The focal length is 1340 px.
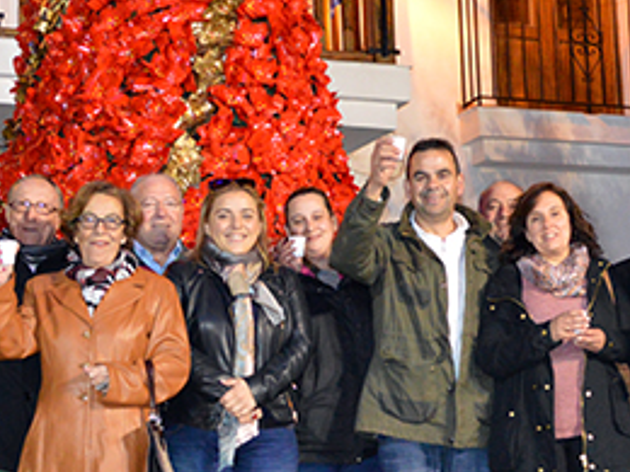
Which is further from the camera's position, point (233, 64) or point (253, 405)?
point (233, 64)

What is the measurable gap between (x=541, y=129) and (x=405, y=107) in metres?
1.11

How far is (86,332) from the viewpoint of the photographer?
13.8 feet

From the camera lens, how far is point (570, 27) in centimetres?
1157

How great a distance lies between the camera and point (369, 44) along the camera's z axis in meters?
10.0

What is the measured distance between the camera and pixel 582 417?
4.63 m

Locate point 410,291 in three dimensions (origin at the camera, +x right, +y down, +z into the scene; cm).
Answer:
(35, 20, 486)

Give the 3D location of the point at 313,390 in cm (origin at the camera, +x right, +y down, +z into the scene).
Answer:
(0, 55, 473)

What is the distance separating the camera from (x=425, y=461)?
187 inches

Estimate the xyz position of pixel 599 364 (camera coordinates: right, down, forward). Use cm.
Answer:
(101, 45, 471)

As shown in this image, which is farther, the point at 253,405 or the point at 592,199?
the point at 592,199

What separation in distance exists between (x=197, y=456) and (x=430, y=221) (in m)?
1.26

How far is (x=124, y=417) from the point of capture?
4.18m

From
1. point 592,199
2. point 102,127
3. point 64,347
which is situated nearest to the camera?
point 64,347

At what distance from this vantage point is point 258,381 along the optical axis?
4.42 m

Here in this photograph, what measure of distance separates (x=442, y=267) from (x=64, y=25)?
180cm

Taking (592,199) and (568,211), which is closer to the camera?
(568,211)

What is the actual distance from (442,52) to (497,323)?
6.62 meters

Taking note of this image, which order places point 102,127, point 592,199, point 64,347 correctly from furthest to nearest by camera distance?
point 592,199
point 102,127
point 64,347

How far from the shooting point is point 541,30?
11.6 meters

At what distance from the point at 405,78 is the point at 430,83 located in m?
1.39

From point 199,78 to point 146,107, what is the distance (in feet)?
0.85

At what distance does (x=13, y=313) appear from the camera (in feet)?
13.7
